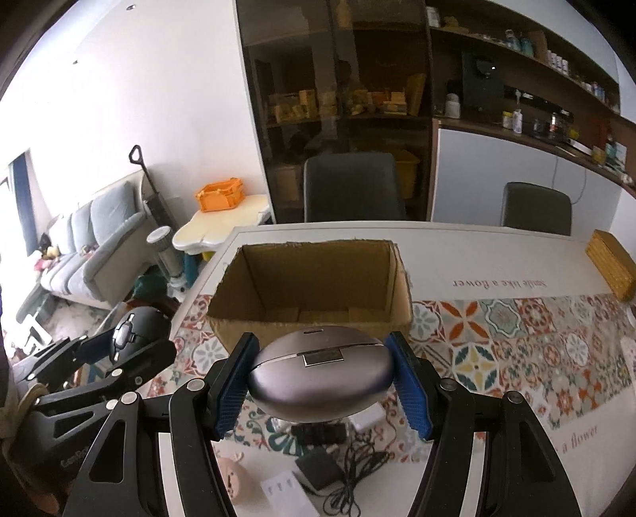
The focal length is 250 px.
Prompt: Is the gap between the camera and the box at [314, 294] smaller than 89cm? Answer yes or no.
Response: Yes.

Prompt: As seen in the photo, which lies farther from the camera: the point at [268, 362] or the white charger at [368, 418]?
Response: The white charger at [368, 418].

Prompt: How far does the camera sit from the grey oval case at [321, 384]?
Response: 8.0cm.

